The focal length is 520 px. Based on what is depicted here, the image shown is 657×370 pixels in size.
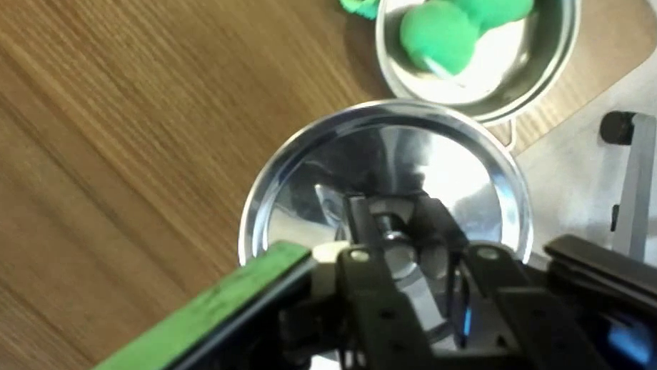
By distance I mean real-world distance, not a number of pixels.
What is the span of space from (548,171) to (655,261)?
0.329m

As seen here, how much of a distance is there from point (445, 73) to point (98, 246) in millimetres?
216

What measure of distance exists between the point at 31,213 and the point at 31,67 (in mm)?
82

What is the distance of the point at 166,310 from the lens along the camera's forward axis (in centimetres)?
31.7

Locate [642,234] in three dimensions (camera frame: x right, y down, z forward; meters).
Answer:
(0.563, 0.089, 0.959)

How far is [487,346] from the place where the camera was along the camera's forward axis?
0.104 m

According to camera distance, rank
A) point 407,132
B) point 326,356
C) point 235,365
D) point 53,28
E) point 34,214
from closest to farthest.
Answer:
point 235,365 → point 326,356 → point 407,132 → point 53,28 → point 34,214

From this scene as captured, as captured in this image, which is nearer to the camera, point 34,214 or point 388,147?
point 388,147

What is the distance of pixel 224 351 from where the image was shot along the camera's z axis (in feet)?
0.316

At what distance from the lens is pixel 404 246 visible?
0.141 metres

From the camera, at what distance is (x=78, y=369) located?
12.76 inches

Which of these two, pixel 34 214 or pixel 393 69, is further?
pixel 34 214

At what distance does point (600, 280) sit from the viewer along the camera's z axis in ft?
0.388

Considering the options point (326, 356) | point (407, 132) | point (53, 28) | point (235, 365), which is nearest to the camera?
point (235, 365)

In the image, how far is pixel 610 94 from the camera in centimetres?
100.8

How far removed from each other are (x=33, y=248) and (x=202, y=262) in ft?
0.318

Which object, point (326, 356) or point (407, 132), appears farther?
point (407, 132)

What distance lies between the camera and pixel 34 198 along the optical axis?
0.291 meters

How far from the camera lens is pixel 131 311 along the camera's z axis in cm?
31.5

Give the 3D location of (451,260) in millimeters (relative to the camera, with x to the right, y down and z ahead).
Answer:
(30, 19, 131)

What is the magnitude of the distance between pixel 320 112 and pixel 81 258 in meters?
0.163

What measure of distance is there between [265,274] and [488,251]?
5.7 cm

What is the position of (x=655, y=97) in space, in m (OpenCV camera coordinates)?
(0.623, -0.167, 1.016)
